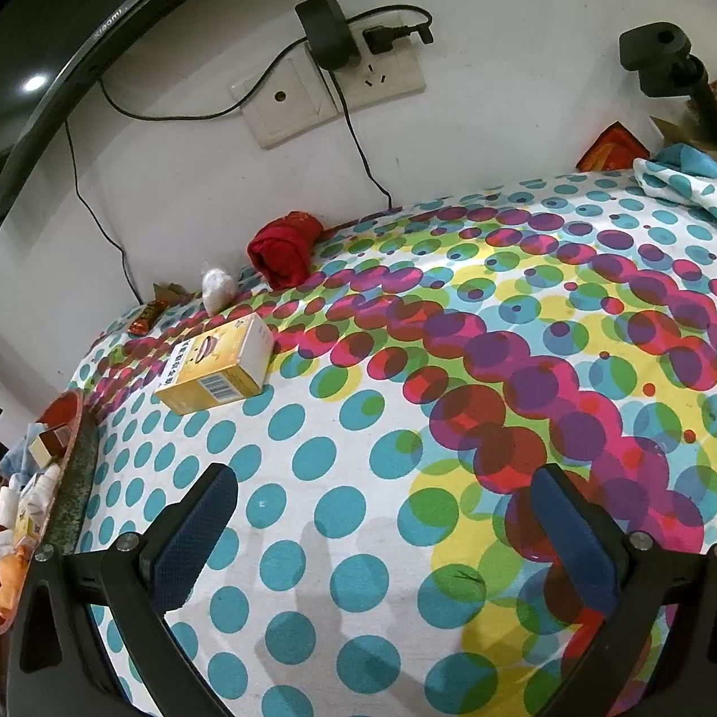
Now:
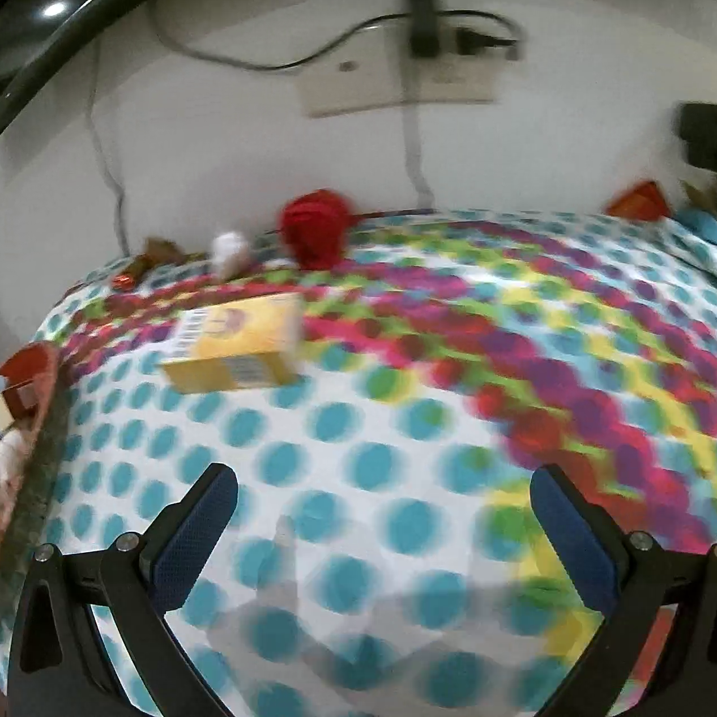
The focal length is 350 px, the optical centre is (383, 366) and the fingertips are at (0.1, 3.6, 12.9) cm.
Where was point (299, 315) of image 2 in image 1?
[262, 332]
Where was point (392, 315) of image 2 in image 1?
[349, 317]
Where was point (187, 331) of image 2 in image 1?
[176, 361]
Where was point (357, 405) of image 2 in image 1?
[306, 404]
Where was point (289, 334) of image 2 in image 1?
[248, 351]
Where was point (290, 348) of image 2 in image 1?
[251, 362]
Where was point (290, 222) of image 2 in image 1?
[253, 250]
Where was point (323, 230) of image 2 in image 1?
[283, 251]
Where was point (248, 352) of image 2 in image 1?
[216, 371]
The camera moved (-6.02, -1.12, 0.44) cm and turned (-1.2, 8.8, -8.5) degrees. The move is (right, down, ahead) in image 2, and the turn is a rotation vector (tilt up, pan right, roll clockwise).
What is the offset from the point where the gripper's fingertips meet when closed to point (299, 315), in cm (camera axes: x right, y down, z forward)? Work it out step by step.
In image 1: (262, 332)
Lens distortion: small
Corrected for the turn = (262, 332) rotated by (1.2, -8.8, 8.5) degrees = (205, 299)
Shift in x = 205 - 299 = -94 px
Pixels from centre = 205 - 383 = -178 px
Depth = (focal length * move right - pixels from centre * move ahead) / shift = (350 * (-6.02) - (-178) * 0.44) / (-94) = (-2107 - (-78.32)) / (-94) = -2028.68 / (-94) = 21.6 cm
Right of the camera = (x - centre x) * depth / focal length = (299 - 383) * 21.6 / 350 = -5.2 cm
Down from the camera = (y - centre y) * depth / focal length = (315 - 366) * 21.6 / 350 = -3.1 cm
From the fingertips = (right, down, depth) - fingertips = (-5.2, -3.1, 21.6) - (0.1, 3.6, 12.9) = (-5.3, -6.7, 8.7) cm
Would closing now pinch that exact spot? no
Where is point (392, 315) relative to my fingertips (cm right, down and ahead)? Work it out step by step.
In image 1: (349, 317)
Lens distortion: small
Corrected for the turn = (349, 317) rotated by (1.2, -8.8, 8.5) degrees = (302, 299)
Shift in x = 302 - 392 = -90 px
Pixels from centre = 302 - 383 = -81 px
Depth = (focal length * move right - pixels from centre * move ahead) / shift = (350 * (-6.02) - (-81) * 0.44) / (-90) = (-2107 - (-35.64)) / (-90) = -2071.36 / (-90) = 23.0 cm
Right of the camera = (x - centre x) * depth / focal length = (392 - 383) * 23.0 / 350 = 0.6 cm
Down from the camera = (y - centre y) * depth / focal length = (315 - 366) * 23.0 / 350 = -3.4 cm
From the fingertips = (right, down, depth) - fingertips = (0.6, -3.4, 23.0) - (0.1, 3.6, 12.9) = (0.5, -7.0, 10.1) cm
Would closing now pinch that exact spot? no
